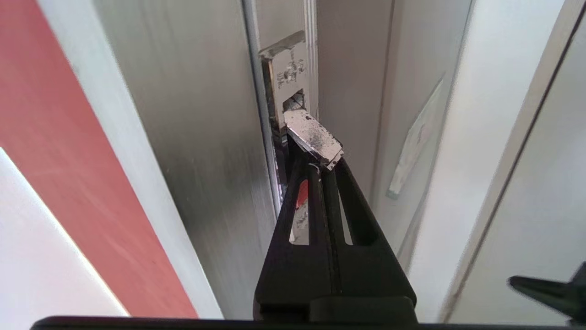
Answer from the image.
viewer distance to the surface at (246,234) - 16 cm
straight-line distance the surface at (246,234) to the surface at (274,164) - 4 cm
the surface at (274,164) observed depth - 16 cm
